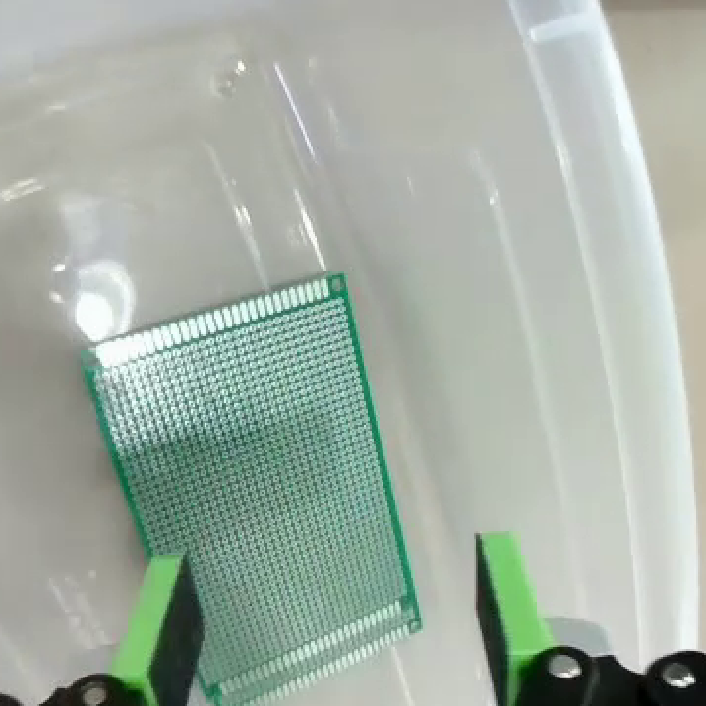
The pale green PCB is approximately 8.3 cm in width.
